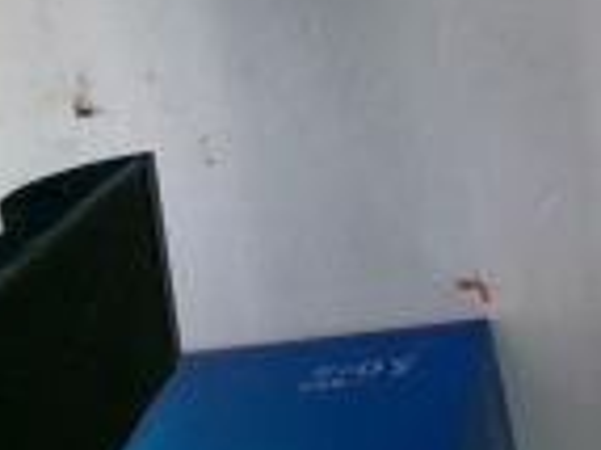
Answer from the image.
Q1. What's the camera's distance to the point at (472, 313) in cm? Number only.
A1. 29.0

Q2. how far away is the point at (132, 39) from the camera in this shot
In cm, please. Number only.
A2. 29.5

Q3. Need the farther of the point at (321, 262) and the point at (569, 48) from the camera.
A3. point at (321, 262)

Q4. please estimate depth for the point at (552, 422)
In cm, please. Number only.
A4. 29.3

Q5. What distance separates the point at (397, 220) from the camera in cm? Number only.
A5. 28.8

